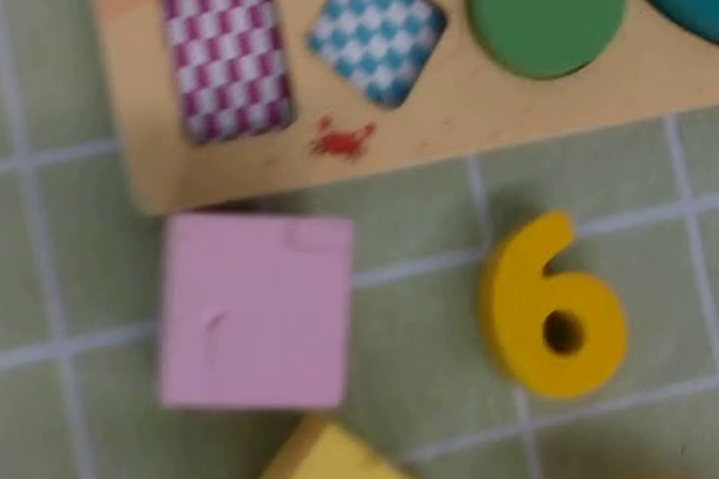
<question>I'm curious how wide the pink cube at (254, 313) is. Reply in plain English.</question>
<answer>The true width of the pink cube at (254, 313) is 3.6 centimeters.</answer>
